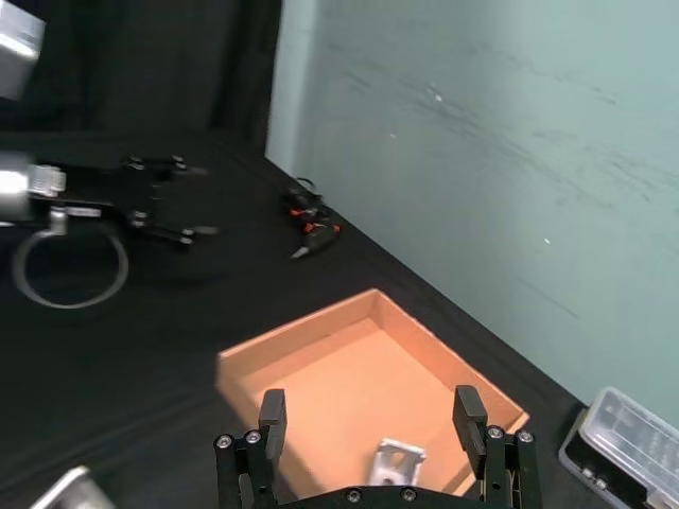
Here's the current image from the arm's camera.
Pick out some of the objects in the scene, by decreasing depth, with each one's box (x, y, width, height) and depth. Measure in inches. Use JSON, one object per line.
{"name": "orange cardboard box", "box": [217, 289, 311, 209], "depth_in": 16.4}
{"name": "clear plastic case", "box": [579, 388, 100, 120], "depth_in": 14.8}
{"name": "silver metal bracket", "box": [368, 438, 58, 48], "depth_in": 13.4}

